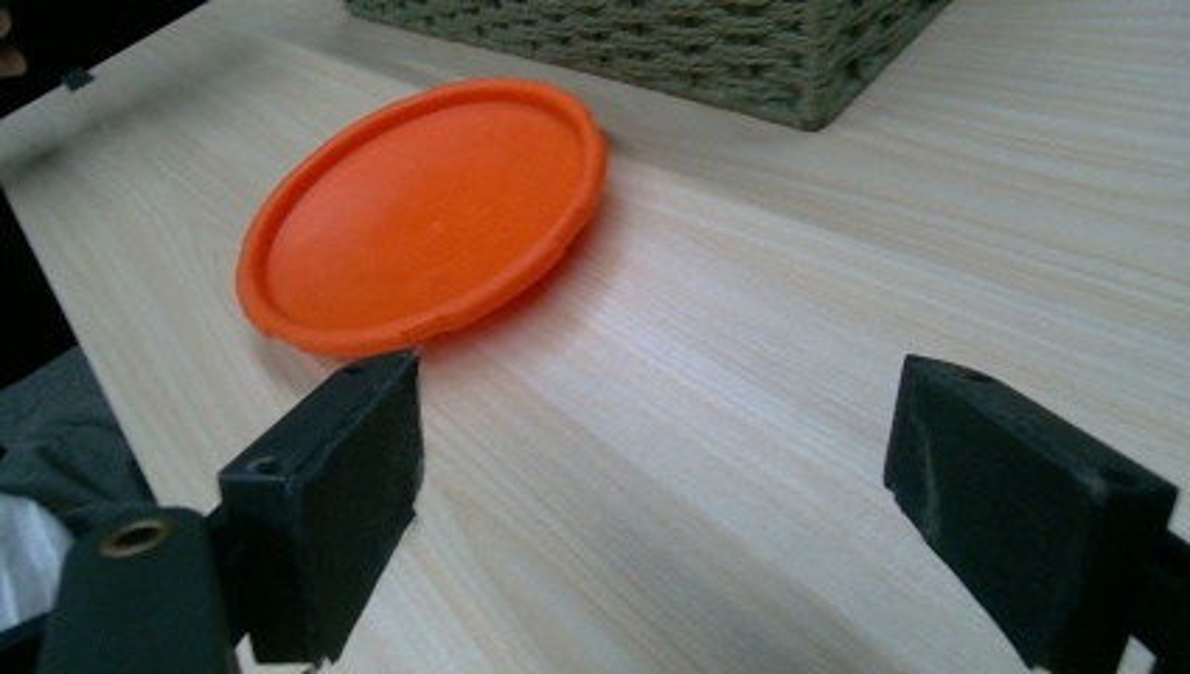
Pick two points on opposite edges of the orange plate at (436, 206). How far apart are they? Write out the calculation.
Actual size ≈ 14.5 cm
Opposite edges: (242, 307), (596, 130)
Apparent size = √((596 - 242)² + (307 - 130)²) = 396 px
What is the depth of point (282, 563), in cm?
6.4
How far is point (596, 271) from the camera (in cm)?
21.5
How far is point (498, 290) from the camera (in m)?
0.19
